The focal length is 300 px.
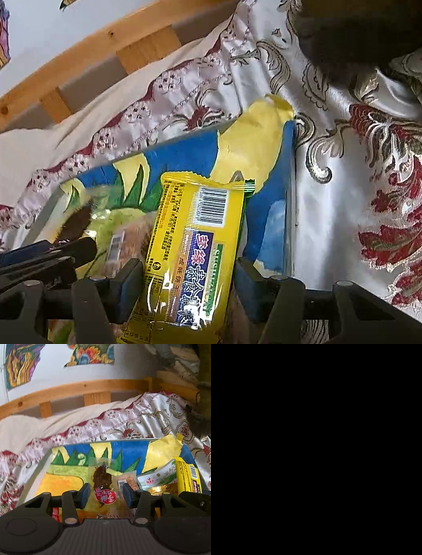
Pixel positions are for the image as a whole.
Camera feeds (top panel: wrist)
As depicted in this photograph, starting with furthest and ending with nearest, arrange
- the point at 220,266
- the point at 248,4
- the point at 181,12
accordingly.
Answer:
the point at 181,12 > the point at 248,4 > the point at 220,266

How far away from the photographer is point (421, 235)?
14.2cm

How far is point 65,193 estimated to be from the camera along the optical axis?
429 mm

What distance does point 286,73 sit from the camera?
12.49 inches

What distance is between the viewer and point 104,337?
56 mm

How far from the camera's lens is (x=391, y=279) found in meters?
0.15

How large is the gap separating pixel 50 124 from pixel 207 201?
54.5 centimetres

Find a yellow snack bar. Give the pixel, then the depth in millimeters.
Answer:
[191, 266], 138 millimeters

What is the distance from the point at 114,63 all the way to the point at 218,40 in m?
0.21

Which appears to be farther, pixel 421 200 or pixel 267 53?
pixel 267 53

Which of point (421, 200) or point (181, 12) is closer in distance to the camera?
point (421, 200)

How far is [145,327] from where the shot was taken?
0.12m

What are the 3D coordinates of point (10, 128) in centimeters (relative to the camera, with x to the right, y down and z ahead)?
(-43.4, -10.3, 55.0)

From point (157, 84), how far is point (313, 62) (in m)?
0.28

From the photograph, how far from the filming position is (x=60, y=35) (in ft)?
1.75

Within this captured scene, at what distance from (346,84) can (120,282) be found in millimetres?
226

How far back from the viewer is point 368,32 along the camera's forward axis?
19.1cm

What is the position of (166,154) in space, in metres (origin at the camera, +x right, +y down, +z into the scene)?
(-0.051, -0.021, 0.345)
